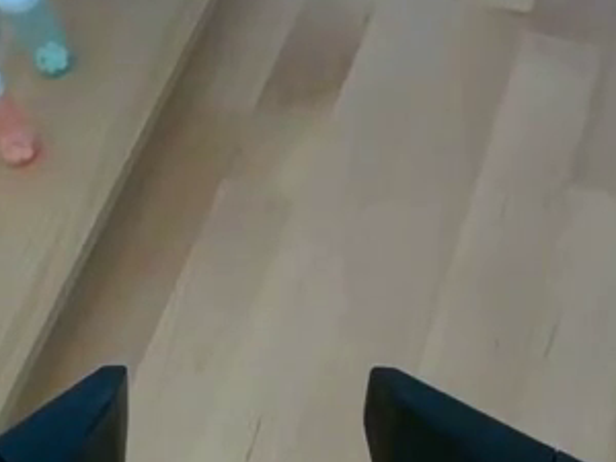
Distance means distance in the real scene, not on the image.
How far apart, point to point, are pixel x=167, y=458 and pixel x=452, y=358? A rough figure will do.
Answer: 16 cm.
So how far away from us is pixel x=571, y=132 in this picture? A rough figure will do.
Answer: 42 cm.
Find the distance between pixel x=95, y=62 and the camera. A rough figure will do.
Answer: 39 cm.
